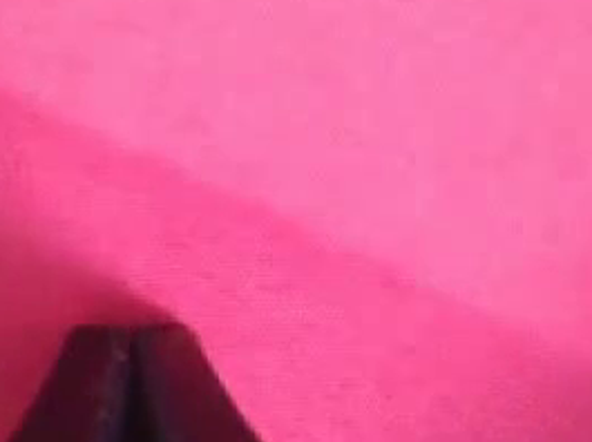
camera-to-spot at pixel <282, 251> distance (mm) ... 114
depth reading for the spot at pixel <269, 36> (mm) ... 105
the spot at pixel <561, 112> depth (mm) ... 112
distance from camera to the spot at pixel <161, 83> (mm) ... 105
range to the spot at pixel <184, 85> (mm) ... 106
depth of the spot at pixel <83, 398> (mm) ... 98
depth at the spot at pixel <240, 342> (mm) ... 118
